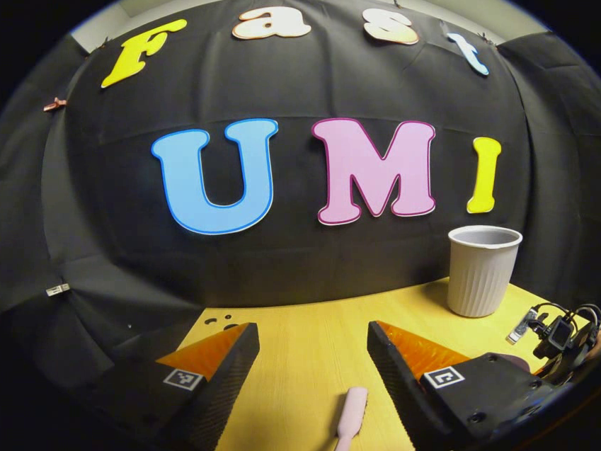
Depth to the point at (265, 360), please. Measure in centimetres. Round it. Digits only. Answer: 43
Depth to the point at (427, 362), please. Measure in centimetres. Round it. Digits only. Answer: 8
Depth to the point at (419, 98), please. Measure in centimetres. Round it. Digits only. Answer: 45
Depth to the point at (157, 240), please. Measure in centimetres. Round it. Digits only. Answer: 51
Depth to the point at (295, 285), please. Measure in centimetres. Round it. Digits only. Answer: 59
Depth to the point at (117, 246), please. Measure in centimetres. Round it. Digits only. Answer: 51
